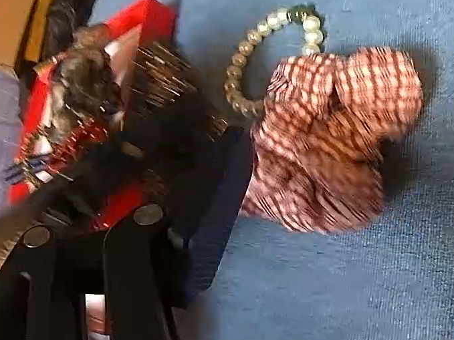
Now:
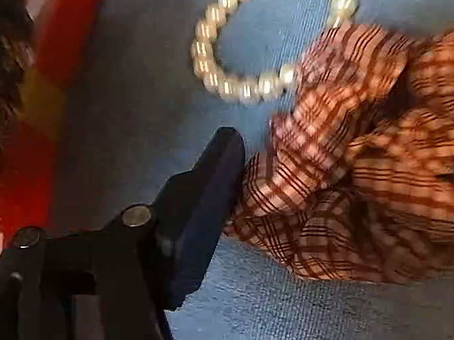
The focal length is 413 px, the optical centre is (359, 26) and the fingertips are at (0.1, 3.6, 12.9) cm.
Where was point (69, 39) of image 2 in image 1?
[146, 102]
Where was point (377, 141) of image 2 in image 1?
[313, 141]
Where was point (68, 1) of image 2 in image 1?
[140, 72]
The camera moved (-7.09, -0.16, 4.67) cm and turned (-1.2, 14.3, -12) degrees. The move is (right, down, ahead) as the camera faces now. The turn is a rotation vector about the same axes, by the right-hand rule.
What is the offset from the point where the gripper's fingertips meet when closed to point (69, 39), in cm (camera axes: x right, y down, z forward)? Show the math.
In image 1: (146, 102)
Lens distortion: too large to triangulate
Estimated depth ≈ 17.6 cm
Right of the camera ≈ -15.1 cm
Down from the camera ≈ 0.7 cm
From the fingertips = (right, down, depth) - fingertips = (-15.1, 0.7, 17.6) - (0.1, 3.6, 12.9) = (-15.2, -2.9, 4.7) cm
Would the fingertips close on that exact spot? no
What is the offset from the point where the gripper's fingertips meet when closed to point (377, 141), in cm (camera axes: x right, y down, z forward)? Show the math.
In image 1: (313, 141)
Lens distortion: small
With the camera's turn undone = (313, 141) rotated by (1.2, -14.3, 12) degrees = (180, 115)
Disparity in x = 180 - 377 = -197 px
Pixels from centre = 180 - 359 = -179 px
Depth = (focal length * move right - pixels from centre * move ahead) / disparity = (413 * (-7.09) - (-179) * 4.67) / (-197) = (-2928.17 - (-835.93)) / (-197) = -2092.24 / (-197) = 10.6 cm
Right of the camera = (x - centre x) * depth / focal length = (377 - 359) * 10.6 / 413 = 0.5 cm
Down from the camera = (y - centre y) * depth / focal length = (141 - 26) * 10.6 / 413 = 3.0 cm
From the fingertips = (right, down, depth) - fingertips = (0.5, 3.0, 10.6) - (0.1, 3.6, 12.9) = (0.4, -0.6, -2.3) cm
Would the fingertips close on that exact spot? maybe
